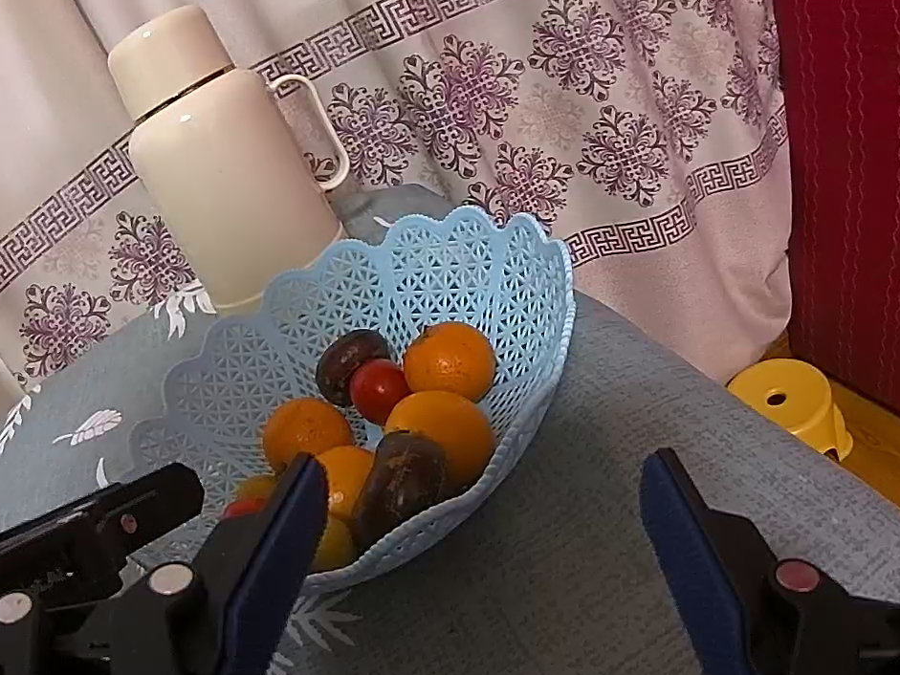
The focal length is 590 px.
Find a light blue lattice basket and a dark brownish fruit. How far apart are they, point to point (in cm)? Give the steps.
Light blue lattice basket: at (508, 283), depth: about 27.0 cm
Dark brownish fruit: at (406, 481), depth: about 16.2 cm
Gap across the image: about 6.9 cm
Depth gap = 27.0 - 16.2 = 10.8 cm
Total distance = sqrt(gap across the image^2 + depth gap^2) = sqrt(6.9^2 + 10.8^2) = 12.8 cm
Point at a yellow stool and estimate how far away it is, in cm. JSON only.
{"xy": [789, 391], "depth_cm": 89.8}
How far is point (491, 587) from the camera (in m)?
0.172
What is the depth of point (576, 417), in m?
0.223
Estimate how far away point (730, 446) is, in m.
0.181
